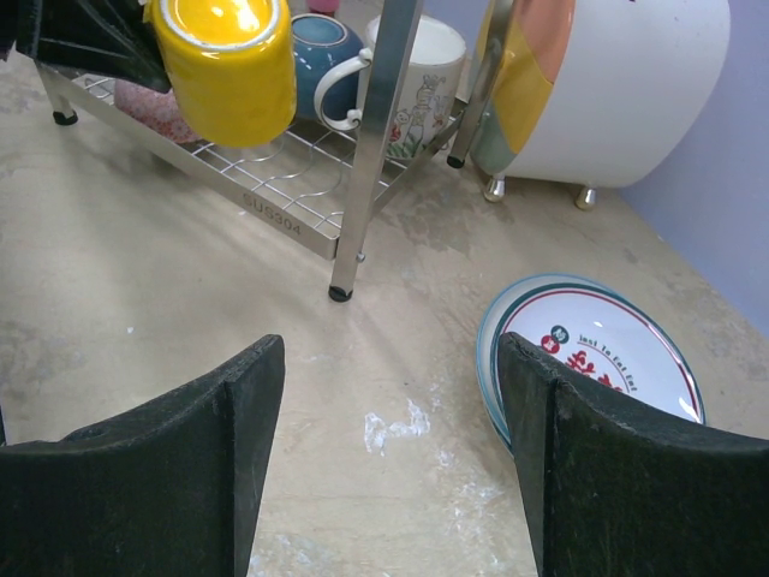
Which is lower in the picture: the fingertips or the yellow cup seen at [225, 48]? the fingertips
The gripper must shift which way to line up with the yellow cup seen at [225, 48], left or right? left
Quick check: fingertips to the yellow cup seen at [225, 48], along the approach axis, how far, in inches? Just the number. 8.1
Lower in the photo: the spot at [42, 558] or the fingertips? the spot at [42, 558]
